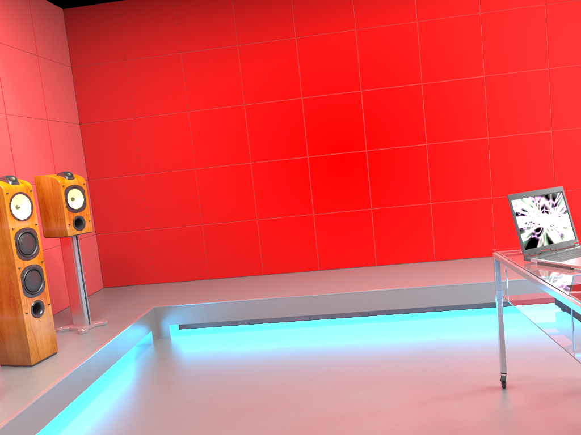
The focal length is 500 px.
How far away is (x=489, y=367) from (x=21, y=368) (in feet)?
8.34

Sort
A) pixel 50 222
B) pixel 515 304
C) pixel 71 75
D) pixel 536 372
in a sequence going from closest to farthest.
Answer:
pixel 515 304 → pixel 536 372 → pixel 50 222 → pixel 71 75

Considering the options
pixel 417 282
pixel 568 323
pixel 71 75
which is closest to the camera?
pixel 568 323

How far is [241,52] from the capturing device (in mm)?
4274

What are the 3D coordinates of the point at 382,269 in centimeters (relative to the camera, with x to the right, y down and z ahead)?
(77, 44, 420)

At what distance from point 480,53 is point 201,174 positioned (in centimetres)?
254

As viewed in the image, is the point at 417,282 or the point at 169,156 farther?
the point at 169,156

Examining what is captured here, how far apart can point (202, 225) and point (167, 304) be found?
91 cm

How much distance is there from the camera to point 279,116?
4.30m

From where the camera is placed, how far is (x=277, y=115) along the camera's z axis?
431cm

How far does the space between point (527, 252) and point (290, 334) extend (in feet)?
6.25

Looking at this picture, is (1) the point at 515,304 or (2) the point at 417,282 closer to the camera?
(1) the point at 515,304

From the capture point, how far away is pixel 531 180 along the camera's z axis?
13.6ft

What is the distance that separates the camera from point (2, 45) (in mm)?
3533

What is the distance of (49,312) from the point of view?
2888 mm

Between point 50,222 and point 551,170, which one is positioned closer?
point 50,222

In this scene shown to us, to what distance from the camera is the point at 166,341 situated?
372cm

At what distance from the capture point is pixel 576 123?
13.3ft

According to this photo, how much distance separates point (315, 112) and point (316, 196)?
2.34 feet

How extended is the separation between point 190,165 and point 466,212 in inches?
94.7

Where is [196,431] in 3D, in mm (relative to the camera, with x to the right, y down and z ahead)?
(-445, 1009, 2371)

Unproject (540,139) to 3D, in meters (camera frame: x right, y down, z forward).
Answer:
(2.04, -0.64, 4.11)

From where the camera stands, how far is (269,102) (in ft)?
14.1
